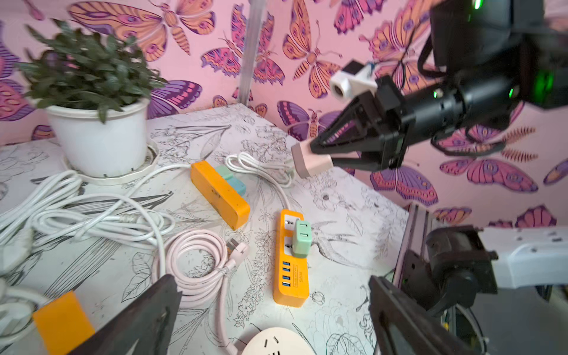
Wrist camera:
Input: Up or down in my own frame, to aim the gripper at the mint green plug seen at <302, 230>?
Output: Down.
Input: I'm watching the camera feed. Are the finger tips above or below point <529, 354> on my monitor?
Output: Above.
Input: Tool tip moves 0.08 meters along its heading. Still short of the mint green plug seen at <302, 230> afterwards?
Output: Yes.
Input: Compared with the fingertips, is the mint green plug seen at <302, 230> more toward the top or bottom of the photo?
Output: Top.
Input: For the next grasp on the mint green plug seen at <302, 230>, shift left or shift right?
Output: Right.
